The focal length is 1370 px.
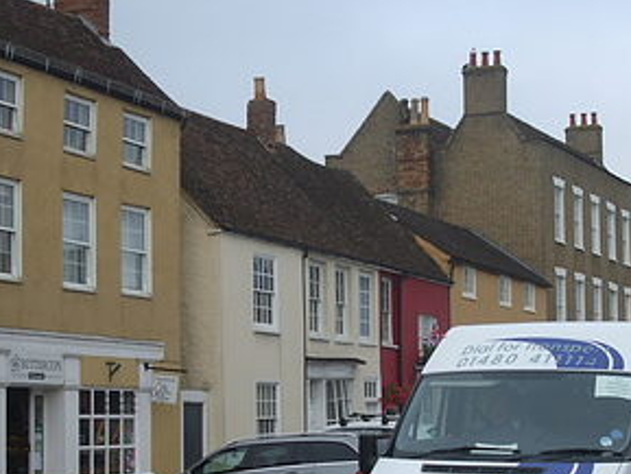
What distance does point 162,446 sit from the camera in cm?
2744

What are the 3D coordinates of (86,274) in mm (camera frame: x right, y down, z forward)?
(-4283, 699, 25668)

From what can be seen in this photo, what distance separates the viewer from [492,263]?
1796 inches

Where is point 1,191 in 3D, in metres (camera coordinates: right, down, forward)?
(-5.39, -0.78, 23.67)

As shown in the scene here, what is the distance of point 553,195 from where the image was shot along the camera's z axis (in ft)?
169

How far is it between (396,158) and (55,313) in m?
28.8

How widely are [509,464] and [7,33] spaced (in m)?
17.9

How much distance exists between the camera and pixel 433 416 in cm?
987

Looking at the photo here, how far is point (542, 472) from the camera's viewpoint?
29.1 feet

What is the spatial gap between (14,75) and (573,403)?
16.8 metres

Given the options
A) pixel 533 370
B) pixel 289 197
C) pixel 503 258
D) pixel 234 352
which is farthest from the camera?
pixel 503 258

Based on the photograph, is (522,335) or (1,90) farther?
(1,90)

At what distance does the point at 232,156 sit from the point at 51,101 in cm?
953

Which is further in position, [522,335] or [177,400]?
[177,400]

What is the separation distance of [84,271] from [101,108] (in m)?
3.22

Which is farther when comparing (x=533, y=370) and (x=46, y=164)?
(x=46, y=164)

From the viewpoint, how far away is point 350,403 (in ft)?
114

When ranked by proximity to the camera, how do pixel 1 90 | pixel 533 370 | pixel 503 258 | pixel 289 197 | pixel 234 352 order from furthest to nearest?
1. pixel 503 258
2. pixel 289 197
3. pixel 234 352
4. pixel 1 90
5. pixel 533 370

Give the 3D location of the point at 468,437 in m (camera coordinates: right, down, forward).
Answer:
(1.08, 1.42, 9.59)

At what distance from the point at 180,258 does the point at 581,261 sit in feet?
95.6

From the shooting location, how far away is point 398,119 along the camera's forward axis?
5229 centimetres

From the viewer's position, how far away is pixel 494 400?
9771 mm

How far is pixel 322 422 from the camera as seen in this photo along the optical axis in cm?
3359
